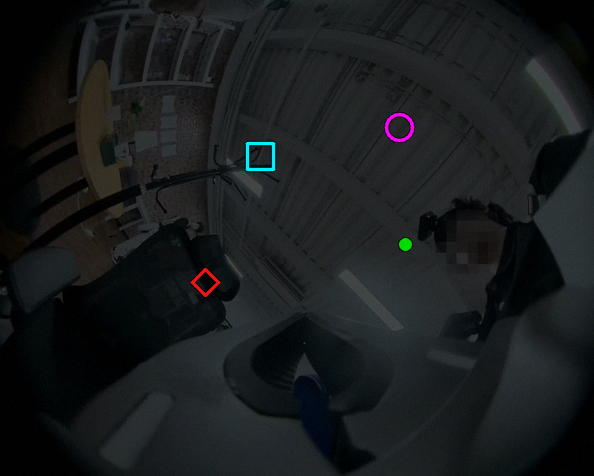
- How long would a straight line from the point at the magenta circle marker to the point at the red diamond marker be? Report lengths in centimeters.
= 214
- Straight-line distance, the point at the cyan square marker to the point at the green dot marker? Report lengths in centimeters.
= 273
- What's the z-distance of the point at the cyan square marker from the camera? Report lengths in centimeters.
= 236
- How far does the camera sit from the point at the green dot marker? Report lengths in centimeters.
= 139
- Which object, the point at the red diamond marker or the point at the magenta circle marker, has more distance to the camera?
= point at the magenta circle marker
